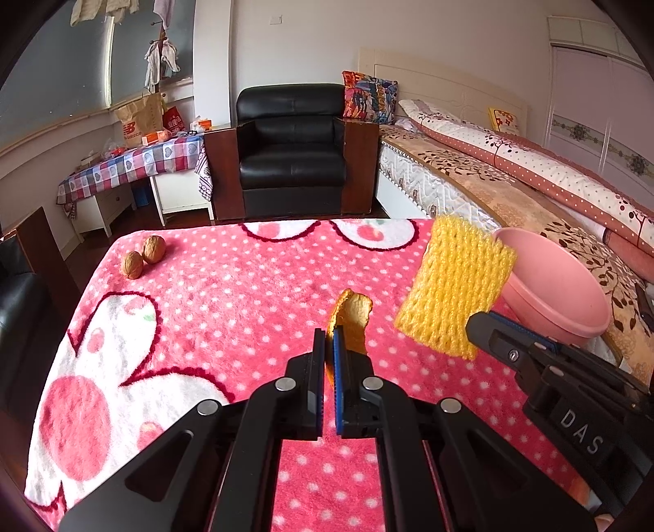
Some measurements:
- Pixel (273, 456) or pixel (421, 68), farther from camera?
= pixel (421, 68)
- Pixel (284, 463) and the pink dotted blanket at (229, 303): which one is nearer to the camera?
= pixel (284, 463)
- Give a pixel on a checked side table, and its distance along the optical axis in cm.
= (135, 164), 103.3 centimeters
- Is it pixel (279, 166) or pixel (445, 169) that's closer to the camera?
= pixel (445, 169)
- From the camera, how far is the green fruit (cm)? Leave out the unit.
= not in this picture
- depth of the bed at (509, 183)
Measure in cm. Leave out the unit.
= 59.2
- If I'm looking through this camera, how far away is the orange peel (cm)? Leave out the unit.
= 12.3
